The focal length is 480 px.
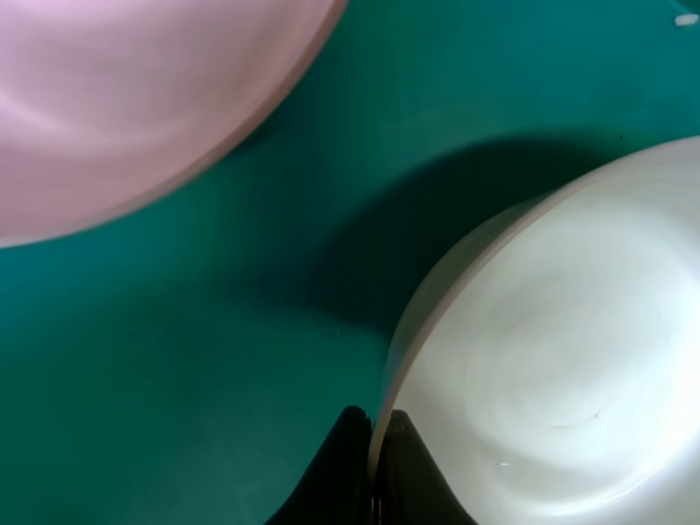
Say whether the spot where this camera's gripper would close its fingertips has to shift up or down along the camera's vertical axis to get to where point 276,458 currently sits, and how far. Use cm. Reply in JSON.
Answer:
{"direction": "down", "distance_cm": 1.9}

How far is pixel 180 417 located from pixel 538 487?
3.92 inches

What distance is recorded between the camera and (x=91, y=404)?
0.12 m

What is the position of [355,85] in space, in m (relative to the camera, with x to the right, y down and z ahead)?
(0.001, -0.041, 0.109)

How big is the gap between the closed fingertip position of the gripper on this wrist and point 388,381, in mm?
29

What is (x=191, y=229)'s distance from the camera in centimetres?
11.5

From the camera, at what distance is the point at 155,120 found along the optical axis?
10.9cm

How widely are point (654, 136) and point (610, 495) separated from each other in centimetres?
9.9

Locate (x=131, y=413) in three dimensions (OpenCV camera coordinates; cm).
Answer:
(-5.6, 3.9, 12.4)

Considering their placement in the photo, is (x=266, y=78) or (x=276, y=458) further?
(x=276, y=458)

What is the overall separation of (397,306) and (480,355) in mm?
25

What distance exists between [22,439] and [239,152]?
0.304 ft

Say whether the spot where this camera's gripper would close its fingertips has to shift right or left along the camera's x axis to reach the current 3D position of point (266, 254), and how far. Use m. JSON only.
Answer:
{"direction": "left", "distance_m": 0.024}

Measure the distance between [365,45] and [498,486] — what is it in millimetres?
118

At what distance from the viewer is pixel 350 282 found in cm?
11.9

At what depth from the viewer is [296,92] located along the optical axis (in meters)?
0.11

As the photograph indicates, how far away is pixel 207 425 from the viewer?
0.12 m

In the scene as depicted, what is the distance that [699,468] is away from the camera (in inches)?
4.88

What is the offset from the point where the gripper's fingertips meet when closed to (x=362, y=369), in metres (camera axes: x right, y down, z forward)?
(-0.001, -0.006, 0.029)

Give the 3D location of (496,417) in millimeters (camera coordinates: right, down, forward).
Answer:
(39, 42, 125)

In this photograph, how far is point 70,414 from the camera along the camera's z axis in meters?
0.12

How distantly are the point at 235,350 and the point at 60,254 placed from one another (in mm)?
47

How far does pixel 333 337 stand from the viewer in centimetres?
12.1
